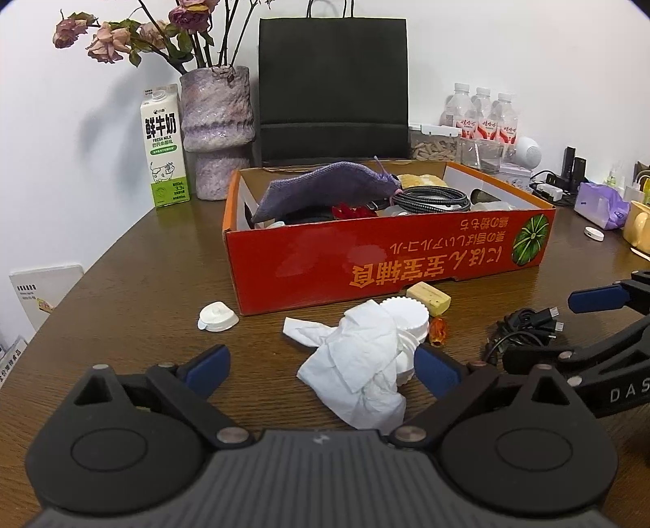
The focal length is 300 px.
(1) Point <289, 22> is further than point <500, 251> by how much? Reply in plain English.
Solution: Point <289, 22> is 126 mm farther back.
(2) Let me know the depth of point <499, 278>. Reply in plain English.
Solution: The depth is 271 mm.
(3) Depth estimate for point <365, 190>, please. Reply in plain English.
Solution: Looks like 305 mm.
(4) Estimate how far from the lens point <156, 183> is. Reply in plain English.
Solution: Maybe 500 mm.
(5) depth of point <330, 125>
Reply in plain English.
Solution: Depth: 479 mm.
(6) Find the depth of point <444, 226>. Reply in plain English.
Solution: 228 mm.
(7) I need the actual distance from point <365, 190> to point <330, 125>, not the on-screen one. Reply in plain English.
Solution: The distance is about 243 mm.
